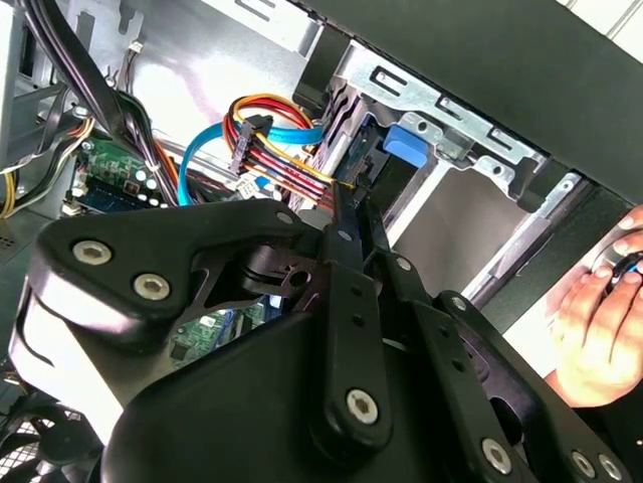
please estimate depth for the surface at column 346, row 336
Report lengths in centimetres.
Answer:
7.7 cm
From where this photo was taken, how far away is the surface at column 161, row 289? Report lengths in centimetres.
Answer:
7.1 cm
How far away from the viewer does the surface at column 361, row 370 sit? Report lengths in centimetres.
Answer:
7.1 cm
What depth does the camera see the surface at column 593, row 292 at? Report lengths in centimetres.
Answer:
35.7 cm
What is the direct line distance between the surface at column 361, row 370 and the surface at column 346, row 336? Report lengths in centimetres.
Answer:
0.8 cm
